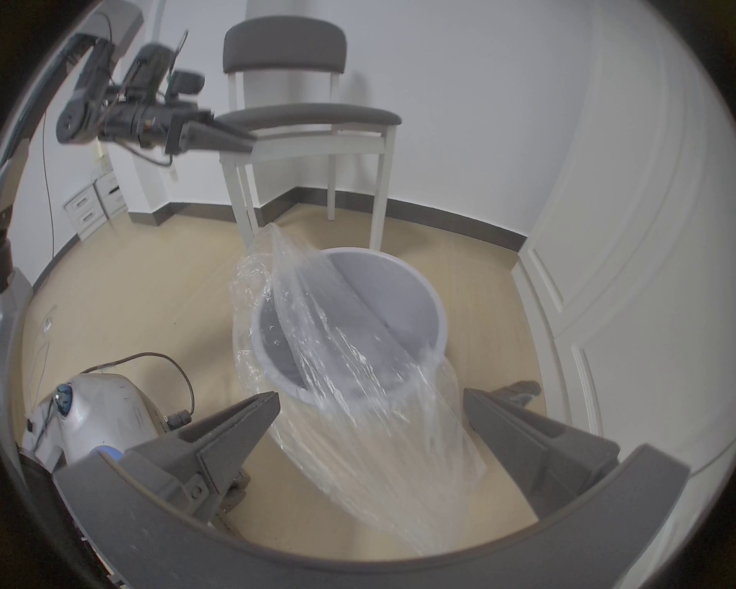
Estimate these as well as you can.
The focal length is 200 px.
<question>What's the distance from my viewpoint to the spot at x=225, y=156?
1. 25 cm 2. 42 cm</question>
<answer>1</answer>
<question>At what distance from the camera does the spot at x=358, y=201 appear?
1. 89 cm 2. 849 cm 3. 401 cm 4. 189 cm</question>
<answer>1</answer>
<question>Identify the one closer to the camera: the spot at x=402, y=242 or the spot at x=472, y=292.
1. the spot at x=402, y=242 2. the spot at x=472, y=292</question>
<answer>2</answer>
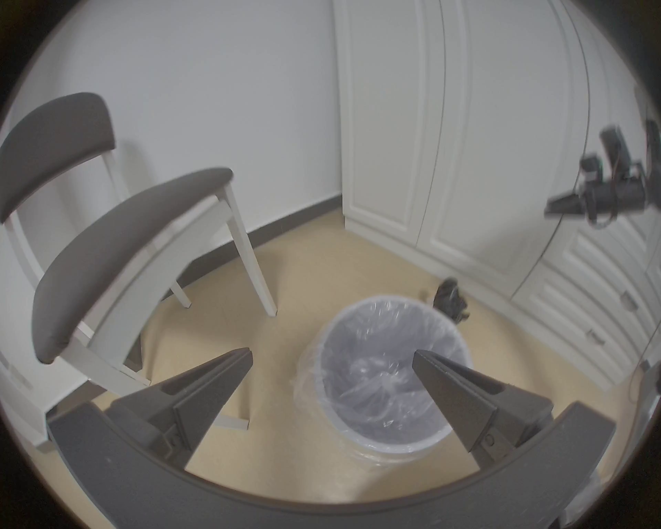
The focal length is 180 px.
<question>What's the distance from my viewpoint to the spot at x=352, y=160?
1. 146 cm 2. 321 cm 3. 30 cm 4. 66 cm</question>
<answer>4</answer>
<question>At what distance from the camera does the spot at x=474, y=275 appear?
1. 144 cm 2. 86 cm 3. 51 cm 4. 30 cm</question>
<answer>3</answer>
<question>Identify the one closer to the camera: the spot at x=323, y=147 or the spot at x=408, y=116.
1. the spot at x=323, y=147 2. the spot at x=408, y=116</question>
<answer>2</answer>
